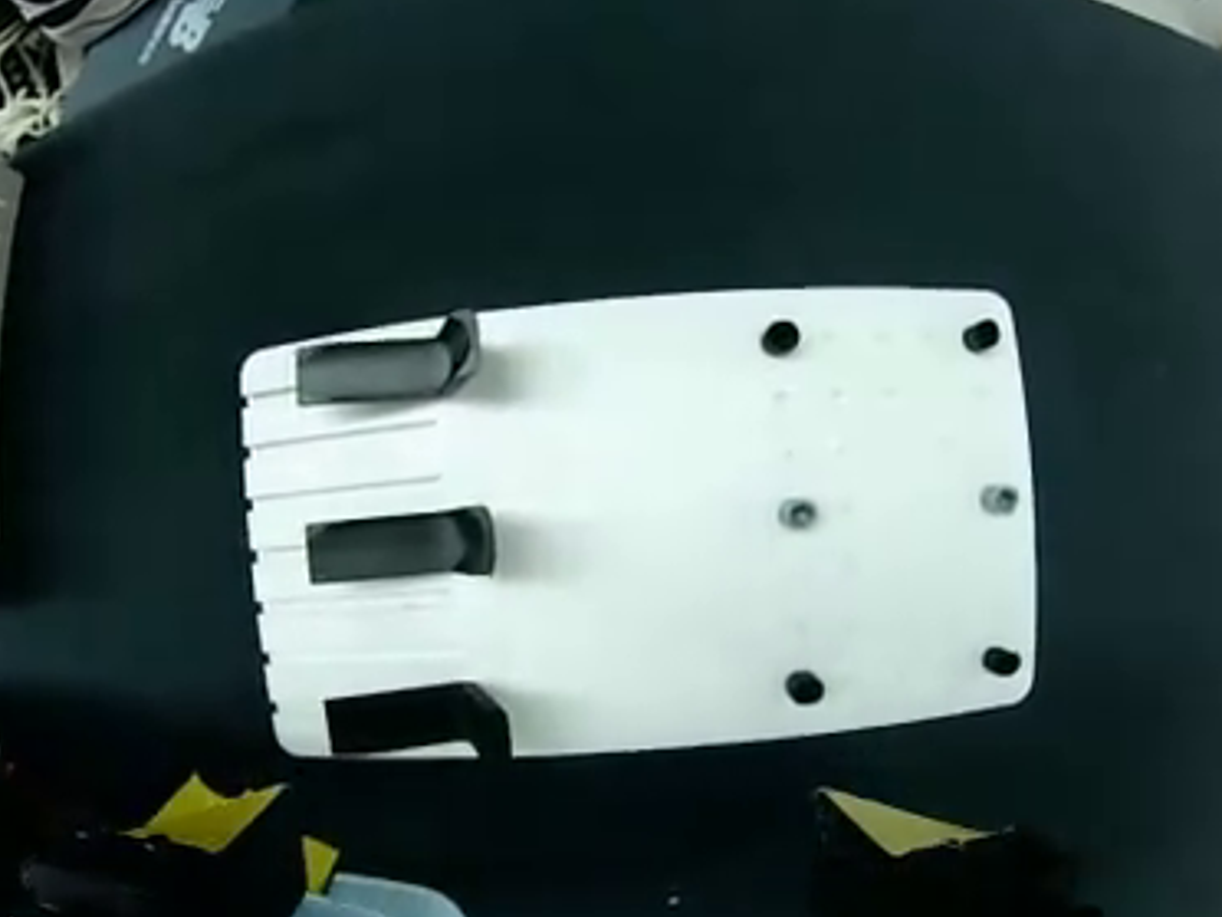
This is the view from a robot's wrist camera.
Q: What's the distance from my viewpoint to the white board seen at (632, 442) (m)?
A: 0.233 m.
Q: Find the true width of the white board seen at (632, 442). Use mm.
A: 159 mm.
